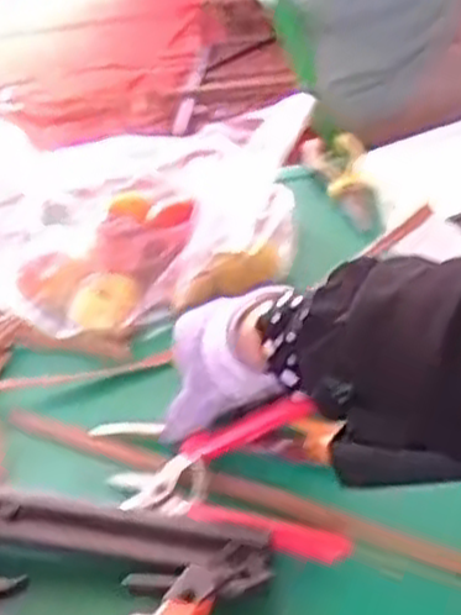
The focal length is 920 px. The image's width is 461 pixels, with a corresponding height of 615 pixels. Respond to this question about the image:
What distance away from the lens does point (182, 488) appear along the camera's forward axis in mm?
559

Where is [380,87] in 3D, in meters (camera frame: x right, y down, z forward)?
(0.231, -0.341, 1.421)

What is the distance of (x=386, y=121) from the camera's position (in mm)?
1501

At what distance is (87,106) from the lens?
220.6cm

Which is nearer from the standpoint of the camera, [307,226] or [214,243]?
[214,243]

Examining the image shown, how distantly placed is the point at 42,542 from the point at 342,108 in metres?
1.11

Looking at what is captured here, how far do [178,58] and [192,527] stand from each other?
2200 mm

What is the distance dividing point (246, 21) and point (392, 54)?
1183 mm

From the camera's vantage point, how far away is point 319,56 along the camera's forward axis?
1.40m

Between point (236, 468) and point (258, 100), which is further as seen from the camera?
point (258, 100)

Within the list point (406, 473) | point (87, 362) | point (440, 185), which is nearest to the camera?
point (406, 473)

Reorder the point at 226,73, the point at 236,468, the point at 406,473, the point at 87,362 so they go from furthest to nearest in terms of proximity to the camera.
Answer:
the point at 226,73
the point at 87,362
the point at 236,468
the point at 406,473

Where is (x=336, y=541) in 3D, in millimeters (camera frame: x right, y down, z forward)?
(57, 126, 491)

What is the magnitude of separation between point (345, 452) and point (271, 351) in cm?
6.5

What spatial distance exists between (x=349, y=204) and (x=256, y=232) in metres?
0.11

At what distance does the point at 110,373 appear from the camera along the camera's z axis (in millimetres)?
644

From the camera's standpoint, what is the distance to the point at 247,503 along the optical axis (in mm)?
536

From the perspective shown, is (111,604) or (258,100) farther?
(258,100)

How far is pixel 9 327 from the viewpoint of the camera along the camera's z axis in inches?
27.12

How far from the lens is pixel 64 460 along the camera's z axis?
1.941ft

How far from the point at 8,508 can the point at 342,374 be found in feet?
0.71

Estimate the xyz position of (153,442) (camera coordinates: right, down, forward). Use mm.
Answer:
(-49, 87, 588)

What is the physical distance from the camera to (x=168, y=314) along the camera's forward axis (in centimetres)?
68.0
